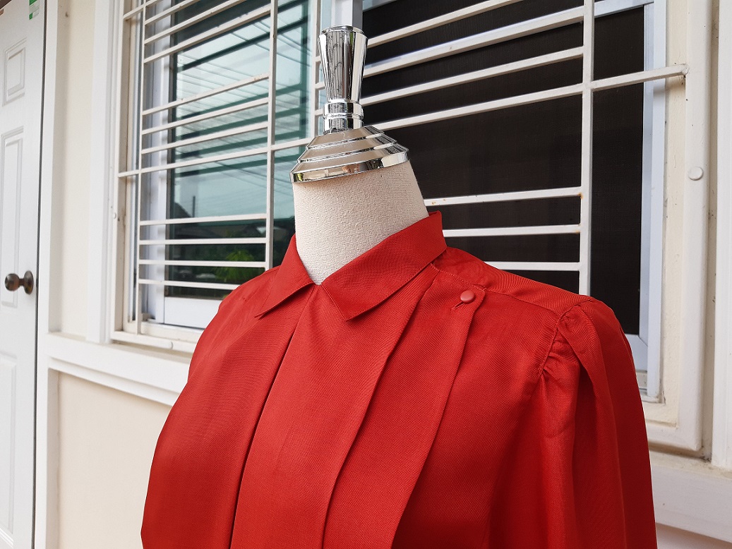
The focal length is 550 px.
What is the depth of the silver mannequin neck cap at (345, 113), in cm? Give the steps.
Endpoints: (346, 26), (346, 176)
Real size ≈ 13.6 cm
Size in the image = 176 − 26 = 150 px
Depth = focal length × real size ÷ size in the image = 550 × 13.6 ÷ 150 = 49.9 cm
